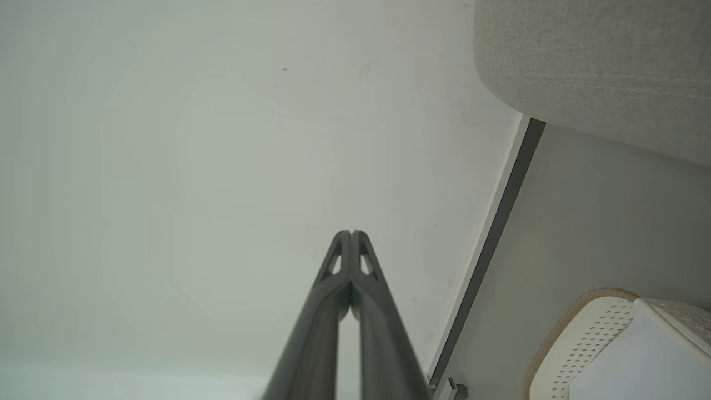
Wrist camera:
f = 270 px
From the viewpoint of this photo, the spot at [71, 248] is 27.1 in away.
From the lens, the spot at [66, 94] is about 20.7 in away.
From the lens, the spot at [354, 115] is about 22.9 in away.
The depth at the spot at [284, 96] is 22.0 in.
The spot at [544, 61] has a depth from the camera of 8.3 in.
